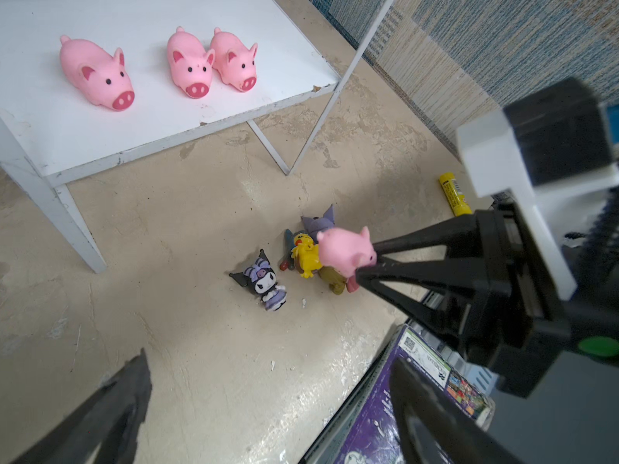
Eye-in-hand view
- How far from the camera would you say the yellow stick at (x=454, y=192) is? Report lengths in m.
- 0.549 meters
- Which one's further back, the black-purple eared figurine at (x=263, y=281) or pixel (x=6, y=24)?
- The black-purple eared figurine at (x=263, y=281)
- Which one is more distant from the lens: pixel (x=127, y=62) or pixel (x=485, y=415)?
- Pixel (x=485, y=415)
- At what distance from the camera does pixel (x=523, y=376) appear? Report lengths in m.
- 0.160 meters
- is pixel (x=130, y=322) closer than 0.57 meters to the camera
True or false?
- True
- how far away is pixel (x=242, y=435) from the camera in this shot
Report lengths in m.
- 0.262 meters
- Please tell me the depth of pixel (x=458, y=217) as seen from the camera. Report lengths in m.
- 0.204 meters
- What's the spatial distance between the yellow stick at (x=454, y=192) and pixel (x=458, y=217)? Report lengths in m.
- 0.389 meters
